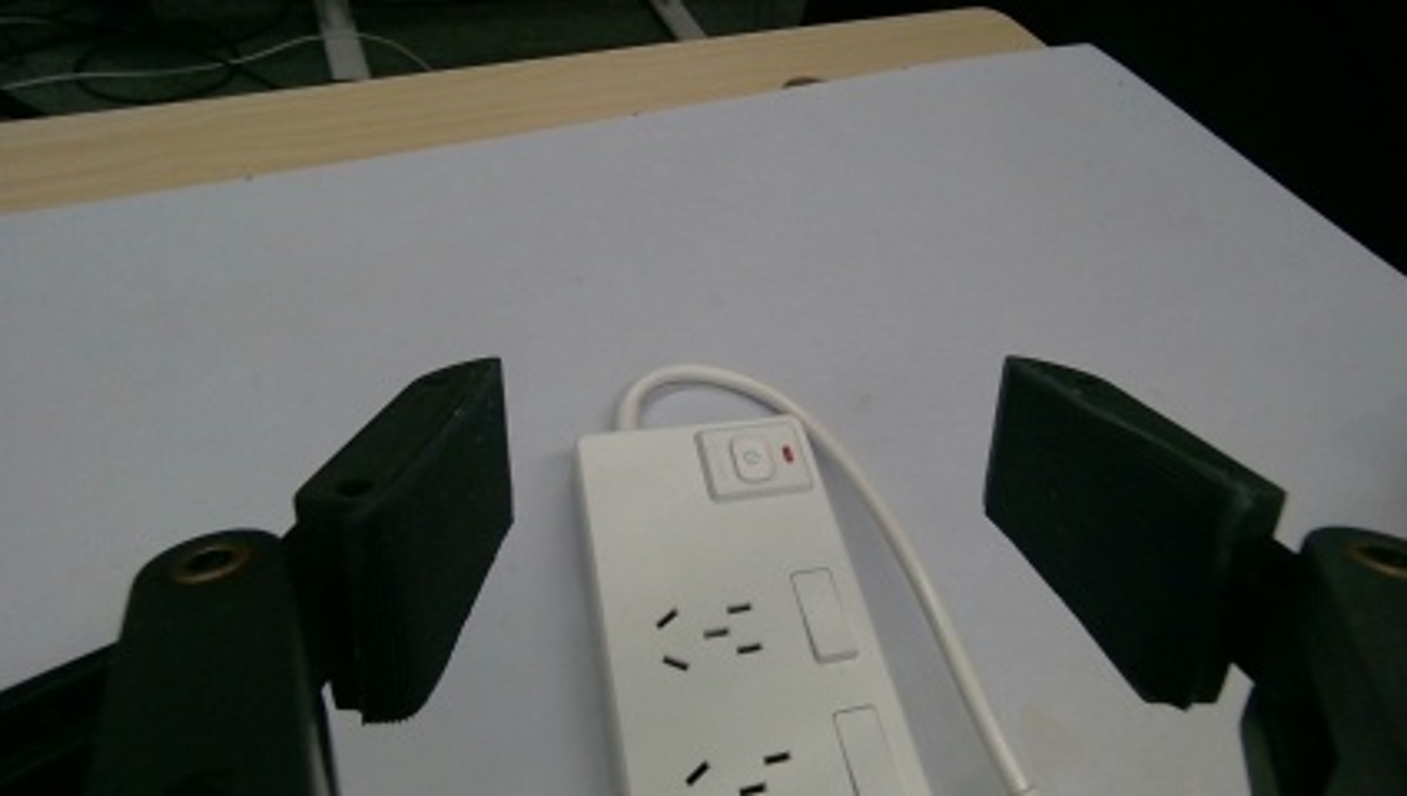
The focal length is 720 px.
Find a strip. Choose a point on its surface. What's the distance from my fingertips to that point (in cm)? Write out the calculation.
Where the fingertips would meet: at (768, 411), depth ≈ 11.2 cm
Strip: at (731, 648), depth ≈ 21.7 cm
Forward = object depth − fingertip depth = 21.7 − 11.2 = 10.5 cm
Right of the fingertips ≈ -0.1 cm
Down from the fingertips ≈ 7.4 cm
Total distance = √(forward² + right² + down²) = √(10.5² + (-0.1)² + 7.4²) = 12.8 cm
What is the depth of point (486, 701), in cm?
22.2
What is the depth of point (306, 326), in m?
0.291
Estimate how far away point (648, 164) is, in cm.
38.4
